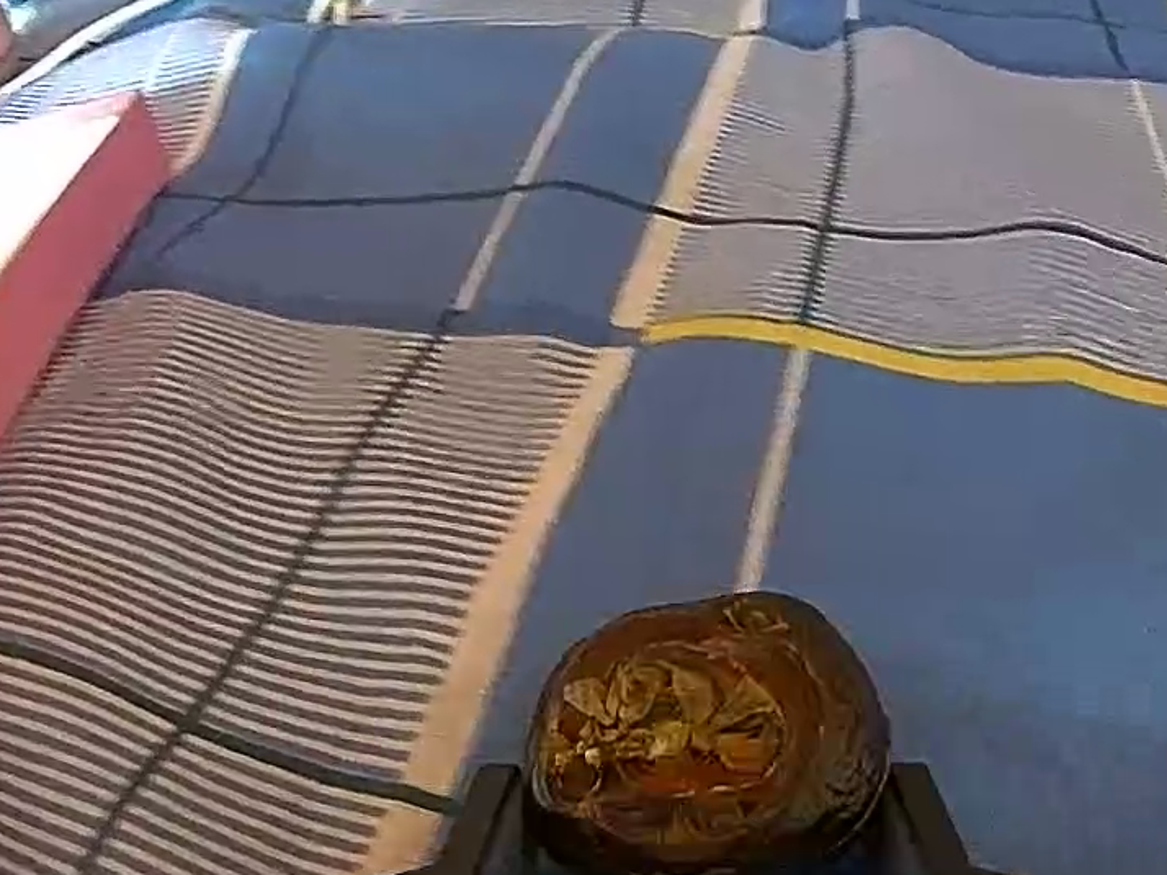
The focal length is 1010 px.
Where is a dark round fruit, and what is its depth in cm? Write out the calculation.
Pixel: (706, 748)
Endpoints: (527, 777), (885, 716)
Apparent size = √((885 − 527)² + (777 − 716)²) = 363 px
Real size ≈ 4.1 cm
Distance from the camera = focal length × real size / apparent size = 1010 × 4.1 / 363 = 11.4 cm
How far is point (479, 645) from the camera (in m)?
0.152
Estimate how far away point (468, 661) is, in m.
0.150
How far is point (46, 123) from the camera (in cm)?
25.1
